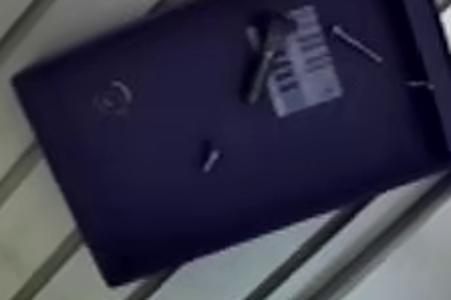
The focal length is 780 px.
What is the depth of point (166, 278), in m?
0.447
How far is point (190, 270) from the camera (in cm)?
44.3
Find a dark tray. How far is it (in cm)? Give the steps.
Location: (133, 101)
Edges: (58, 177), (443, 39)
Span in pixels = sqrt((443 - 58)^2 + (177 - 39)^2) = 409 px
Physical span: about 20.8 cm
Depth = focal length * physical span / span in pixels = 780 * 20.8 / 409 = 39.7 cm
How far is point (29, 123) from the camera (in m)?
0.409
